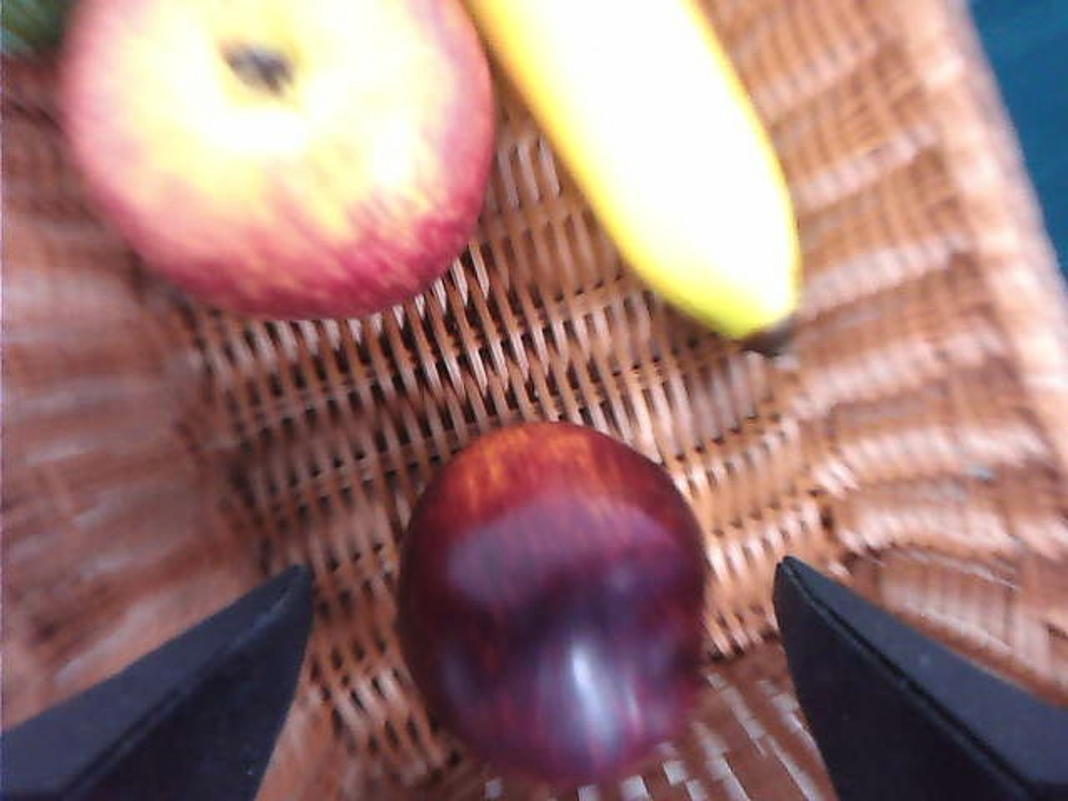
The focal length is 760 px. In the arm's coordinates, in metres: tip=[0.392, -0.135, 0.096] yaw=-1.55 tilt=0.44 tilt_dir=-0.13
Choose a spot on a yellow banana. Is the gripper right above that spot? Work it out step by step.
Yellow banana: at (631, 87)
Spot straight below the gripper: (552, 583)
Gap right in the picture ~ 0.017 m
Gap up in the picture ~ 0.091 m
Picture right, in the arm's axes = (cos(yaw), sin(yaw)) = (cos(-1.55), sin(-1.55)) = (0.021, -1.000)
Picture up, in the arm's axes = (-sin(yaw), cos(yaw)) = (1.000, 0.021)
Move = gap right * picture right + gap up * picture up = 0.017 * (0.021, -1.000) + 0.091 * (1.000, 0.021) = (0.091, -0.015) m
Goal = tip + move = (0.392, -0.135) + (0.091, -0.015) = (0.483, -0.150) m
Distance to move = sqrt(0.091**2 + (-0.015)**2) = 0.092 m
Lined up (within 0.02 m)? 0.092 >= 0.02, so no
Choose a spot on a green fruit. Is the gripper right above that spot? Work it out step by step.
Green fruit: at (35, 37)
Spot straight below the gripper: (552, 583)
Gap right in the picture ~ -0.097 m
Gap up in the picture ~ 0.102 m
Picture right, in the arm's axes = (cos(yaw), sin(yaw)) = (cos(-1.55), sin(-1.55)) = (0.021, -1.000)
Picture up, in the arm's axes = (-sin(yaw), cos(yaw)) = (1.000, 0.021)
Move = gap right * picture right + gap up * picture up = -0.097 * (0.021, -1.000) + 0.102 * (1.000, 0.021) = (0.100, 0.099) m
Goal = tip + move = (0.392, -0.135) + (0.100, 0.099) = (0.492, -0.036) m
Distance to move = sqrt(0.100**2 + 0.099**2) = 0.141 m
Lined up (within 0.02 m)? 0.141 >= 0.02, so no
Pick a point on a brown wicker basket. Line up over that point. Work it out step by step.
Brown wicker basket: at (194, 449)
Spot straight below the gripper: (552, 583)
Gap right in the picture ~ -0.075 m
Gap up in the picture ~ 0.024 m
Picture right, in the arm's axes = (cos(yaw), sin(yaw)) = (cos(-1.55), sin(-1.55)) = (0.021, -1.000)
Picture up, in the arm's axes = (-sin(yaw), cos(yaw)) = (1.000, 0.021)
Move = gap right * picture right + gap up * picture up = -0.075 * (0.021, -1.000) + 0.024 * (1.000, 0.021) = (0.022, 0.076) m
Goal = tip + move = (0.392, -0.135) + (0.022, 0.076) = (0.414, -0.059) m
Distance to move = sqrt(0.022**2 + 0.076**2) = 0.079 m
Lined up before moving (within 0.02 m)? 0.079 >= 0.02, so no
